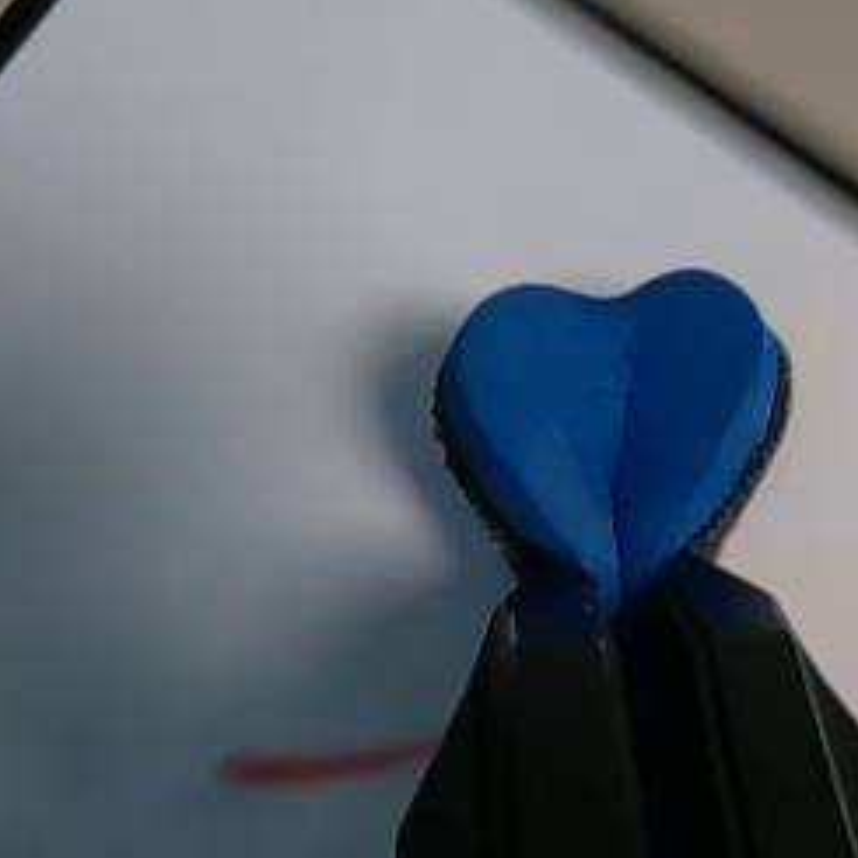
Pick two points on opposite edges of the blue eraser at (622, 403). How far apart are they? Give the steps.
Actual size ≈ 3.9 cm
Opposite edges: (476, 505), (757, 309)
Size in the image = √((757 - 476)² + (505 - 309)²) = 343 px
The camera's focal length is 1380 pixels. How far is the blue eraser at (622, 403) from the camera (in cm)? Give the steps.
Depth = focal length · actual size / size in the image = 1380 · 3.9 / 343 = 15.7 cm
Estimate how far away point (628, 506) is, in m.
0.14
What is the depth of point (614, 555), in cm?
13.2
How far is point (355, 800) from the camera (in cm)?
17.6
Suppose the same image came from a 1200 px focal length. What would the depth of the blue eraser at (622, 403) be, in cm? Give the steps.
Depth = focal length · actual size / size in the image = 1200 · 3.9 / 343 = 13.6 cm
